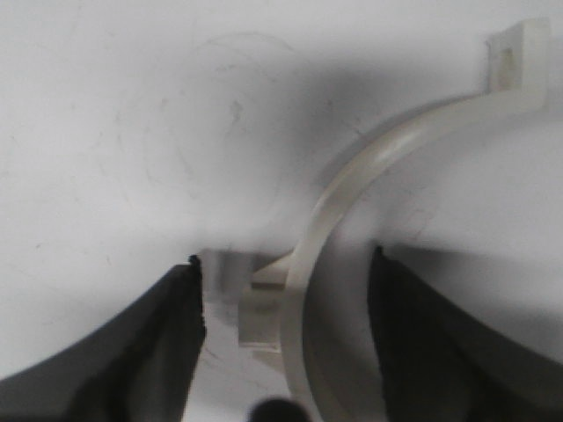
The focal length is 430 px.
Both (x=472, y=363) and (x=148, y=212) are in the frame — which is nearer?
(x=472, y=363)

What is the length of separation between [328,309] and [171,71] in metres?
0.085

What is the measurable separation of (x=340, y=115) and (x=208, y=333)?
0.077 m

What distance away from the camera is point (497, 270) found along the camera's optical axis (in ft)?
0.403

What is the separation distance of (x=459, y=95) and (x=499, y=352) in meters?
0.071

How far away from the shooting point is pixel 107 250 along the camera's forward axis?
0.135 meters

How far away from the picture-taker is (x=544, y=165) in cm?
11.9

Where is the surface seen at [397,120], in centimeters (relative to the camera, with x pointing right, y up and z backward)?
(3.2, 2.0, -12.2)

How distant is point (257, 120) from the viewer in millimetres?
126

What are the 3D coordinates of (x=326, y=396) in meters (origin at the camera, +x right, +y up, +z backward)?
(0.013, -0.060, -0.127)

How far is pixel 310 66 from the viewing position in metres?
0.123

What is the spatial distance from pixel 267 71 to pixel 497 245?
0.082 m

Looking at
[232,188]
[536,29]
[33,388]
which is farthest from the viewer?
[232,188]

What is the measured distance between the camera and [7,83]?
13.3cm

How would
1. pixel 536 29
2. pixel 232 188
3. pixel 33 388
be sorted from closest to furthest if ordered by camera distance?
1. pixel 33 388
2. pixel 536 29
3. pixel 232 188

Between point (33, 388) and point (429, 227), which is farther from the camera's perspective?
point (429, 227)

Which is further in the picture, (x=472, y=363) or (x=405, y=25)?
(x=405, y=25)

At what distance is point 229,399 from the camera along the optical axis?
13.5cm

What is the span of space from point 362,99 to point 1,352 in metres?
0.141

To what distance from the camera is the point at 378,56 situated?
0.395 ft

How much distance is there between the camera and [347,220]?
126 mm

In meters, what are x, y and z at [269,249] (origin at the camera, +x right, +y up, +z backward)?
(-0.004, -0.017, -0.129)

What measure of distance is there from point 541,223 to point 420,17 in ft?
0.216
